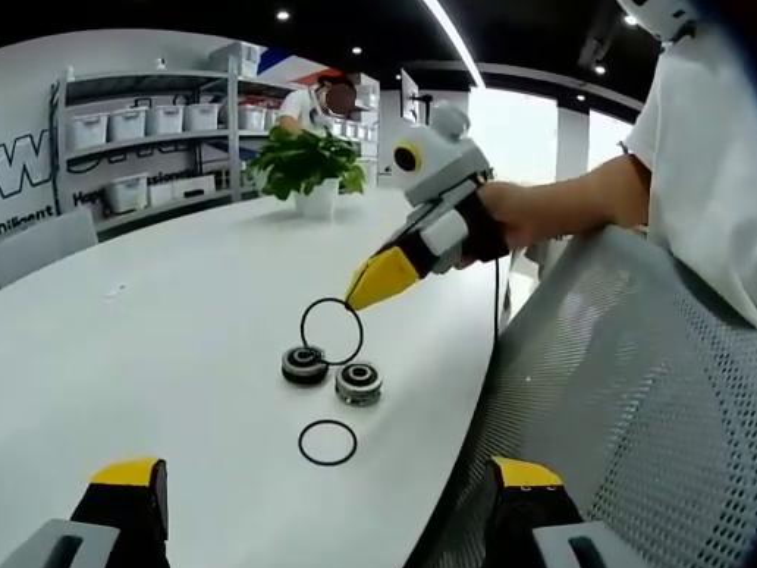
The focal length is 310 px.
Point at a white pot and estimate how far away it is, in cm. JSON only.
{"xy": [317, 206], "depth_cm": 92.3}
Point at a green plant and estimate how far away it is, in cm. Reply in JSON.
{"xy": [297, 162], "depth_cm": 82.4}
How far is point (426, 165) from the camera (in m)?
0.22
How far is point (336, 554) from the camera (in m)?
0.15
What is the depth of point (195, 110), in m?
1.81
